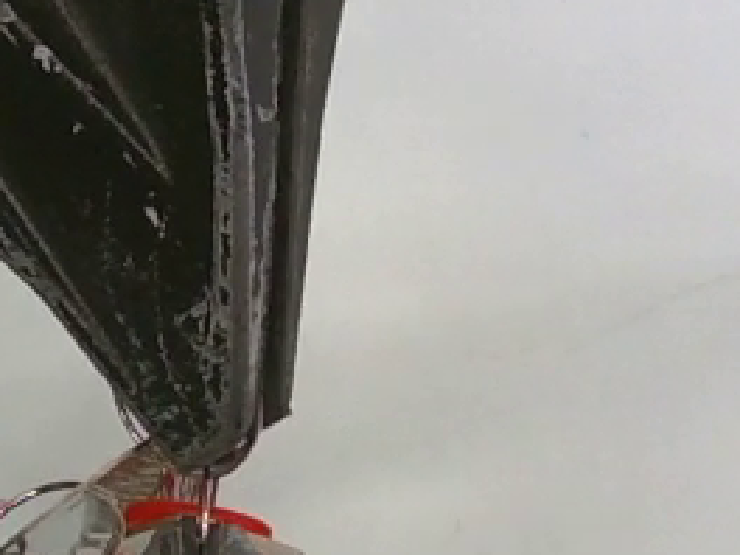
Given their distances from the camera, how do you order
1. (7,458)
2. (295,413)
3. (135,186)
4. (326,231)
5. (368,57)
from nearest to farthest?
(135,186), (7,458), (295,413), (326,231), (368,57)

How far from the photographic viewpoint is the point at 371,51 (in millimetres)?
519

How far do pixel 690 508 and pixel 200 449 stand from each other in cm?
36.3

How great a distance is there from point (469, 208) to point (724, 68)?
22.2cm

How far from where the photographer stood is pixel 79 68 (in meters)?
0.12

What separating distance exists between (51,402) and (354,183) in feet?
0.56

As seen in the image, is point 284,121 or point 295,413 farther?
point 295,413

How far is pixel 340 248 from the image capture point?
1.465ft

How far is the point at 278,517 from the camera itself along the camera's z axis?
368mm

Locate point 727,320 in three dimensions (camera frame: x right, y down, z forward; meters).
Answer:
(0.160, 0.022, 0.526)

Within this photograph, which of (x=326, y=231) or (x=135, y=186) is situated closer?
(x=135, y=186)

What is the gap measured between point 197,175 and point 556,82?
0.47m

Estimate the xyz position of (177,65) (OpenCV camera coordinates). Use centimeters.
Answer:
(-2.0, -2.2, 11.6)

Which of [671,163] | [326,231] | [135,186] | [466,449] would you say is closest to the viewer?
[135,186]

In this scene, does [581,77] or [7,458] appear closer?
[7,458]

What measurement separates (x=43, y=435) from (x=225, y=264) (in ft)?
0.81

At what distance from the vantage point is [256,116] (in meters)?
0.12

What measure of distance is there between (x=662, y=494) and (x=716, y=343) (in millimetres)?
92

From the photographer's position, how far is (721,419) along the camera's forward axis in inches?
19.32

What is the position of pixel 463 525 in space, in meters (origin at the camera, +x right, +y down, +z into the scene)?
(0.034, 0.090, 0.400)

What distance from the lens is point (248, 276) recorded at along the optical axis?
124 mm

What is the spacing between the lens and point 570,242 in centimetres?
50.9

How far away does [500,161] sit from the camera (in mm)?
517
